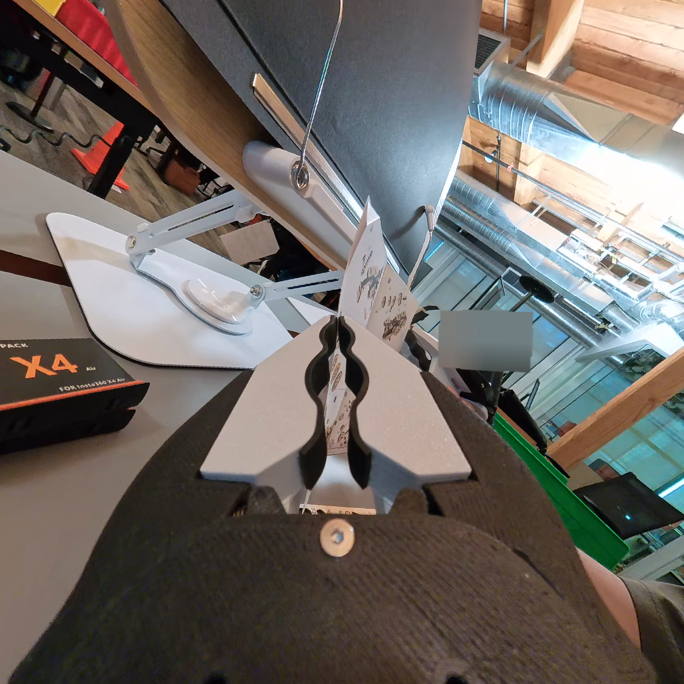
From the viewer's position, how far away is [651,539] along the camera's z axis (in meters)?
4.238

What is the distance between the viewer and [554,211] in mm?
4321

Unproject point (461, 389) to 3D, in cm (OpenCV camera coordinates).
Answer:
(12.8, 5.1, 30.8)

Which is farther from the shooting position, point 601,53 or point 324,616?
point 601,53

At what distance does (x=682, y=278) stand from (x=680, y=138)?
220.7 centimetres

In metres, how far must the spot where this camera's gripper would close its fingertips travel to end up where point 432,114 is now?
0.222

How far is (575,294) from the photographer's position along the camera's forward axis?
4.541m

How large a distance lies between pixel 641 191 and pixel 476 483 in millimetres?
3184

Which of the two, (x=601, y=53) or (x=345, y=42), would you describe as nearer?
(x=345, y=42)

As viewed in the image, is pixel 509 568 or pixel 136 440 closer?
pixel 509 568

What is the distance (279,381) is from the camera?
90 millimetres

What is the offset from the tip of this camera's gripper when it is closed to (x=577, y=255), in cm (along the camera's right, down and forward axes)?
(319.8, -115.5, 374.7)

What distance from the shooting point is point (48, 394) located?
0.101 meters

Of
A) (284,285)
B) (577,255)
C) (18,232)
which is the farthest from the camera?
(577,255)

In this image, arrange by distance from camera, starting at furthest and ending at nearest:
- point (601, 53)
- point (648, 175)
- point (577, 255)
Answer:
point (577, 255) → point (601, 53) → point (648, 175)

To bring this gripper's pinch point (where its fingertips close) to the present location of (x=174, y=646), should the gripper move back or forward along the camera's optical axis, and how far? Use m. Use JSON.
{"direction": "back", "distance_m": 0.114}

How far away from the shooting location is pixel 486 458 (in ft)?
0.222

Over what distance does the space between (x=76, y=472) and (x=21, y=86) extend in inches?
162.63

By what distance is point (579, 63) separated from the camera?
258.7 centimetres

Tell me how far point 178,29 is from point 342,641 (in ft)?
0.536

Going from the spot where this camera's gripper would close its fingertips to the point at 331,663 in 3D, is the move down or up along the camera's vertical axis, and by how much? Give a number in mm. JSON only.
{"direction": "down", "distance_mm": 57}

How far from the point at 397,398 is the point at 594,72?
13.460 ft

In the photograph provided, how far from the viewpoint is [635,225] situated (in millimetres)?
3480

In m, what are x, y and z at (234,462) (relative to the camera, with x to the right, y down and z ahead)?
(-0.025, 0.028, 0.066)

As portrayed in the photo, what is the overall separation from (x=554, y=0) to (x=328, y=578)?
3505mm

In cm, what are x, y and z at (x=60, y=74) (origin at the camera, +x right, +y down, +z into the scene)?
(-97.8, -93.1, 99.8)

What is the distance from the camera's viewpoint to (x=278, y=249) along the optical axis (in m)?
2.565
